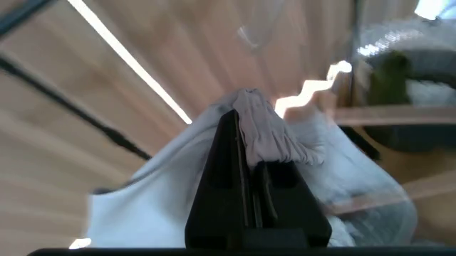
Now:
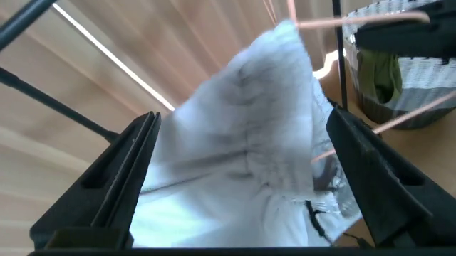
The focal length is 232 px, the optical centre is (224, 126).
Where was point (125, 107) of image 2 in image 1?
[130, 102]
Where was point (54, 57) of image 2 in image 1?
[59, 44]
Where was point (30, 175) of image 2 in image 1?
[24, 161]
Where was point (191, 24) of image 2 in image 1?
[203, 24]
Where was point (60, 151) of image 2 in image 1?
[56, 140]
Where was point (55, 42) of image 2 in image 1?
[61, 29]
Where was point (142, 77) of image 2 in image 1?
[148, 72]
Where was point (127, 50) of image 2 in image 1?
[136, 44]
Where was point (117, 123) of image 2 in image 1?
[117, 116]
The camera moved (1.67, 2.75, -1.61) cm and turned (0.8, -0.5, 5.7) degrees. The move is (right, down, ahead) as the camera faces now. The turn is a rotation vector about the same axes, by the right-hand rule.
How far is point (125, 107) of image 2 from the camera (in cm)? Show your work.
In image 1: (130, 102)
Lens distortion: small
Without the rotation = (130, 102) rotated by (-0.8, 0.5, -5.7) degrees = (131, 115)
Disparity in y = 115 - 107 = 8 px, too small to triangulate
Estimated depth ≈ 87.9 cm
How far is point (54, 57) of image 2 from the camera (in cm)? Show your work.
In image 1: (59, 44)
Lens distortion: small
Without the rotation = (59, 44) rotated by (-0.8, 0.5, -5.7) degrees = (56, 65)
Disparity in y = 65 - 57 = 8 px, too small to triangulate
Estimated depth ≈ 66.7 cm
